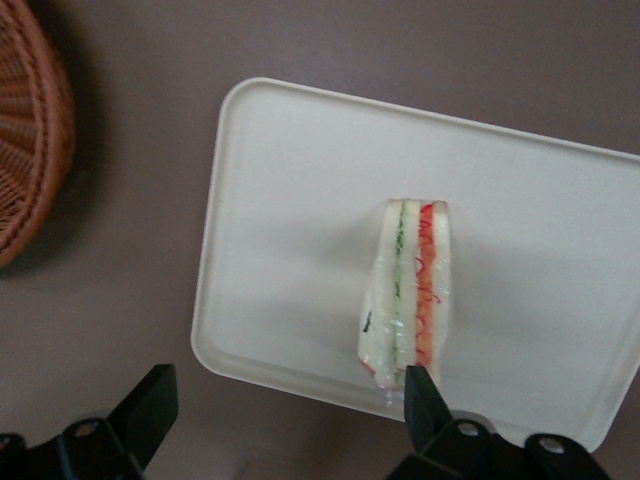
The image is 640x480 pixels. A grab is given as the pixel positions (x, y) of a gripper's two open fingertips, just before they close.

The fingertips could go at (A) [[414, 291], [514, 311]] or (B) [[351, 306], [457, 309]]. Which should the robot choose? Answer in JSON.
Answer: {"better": "B", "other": "finger_hits_object"}

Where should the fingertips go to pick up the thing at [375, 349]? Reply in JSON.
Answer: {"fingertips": [[352, 286], [459, 304]]}

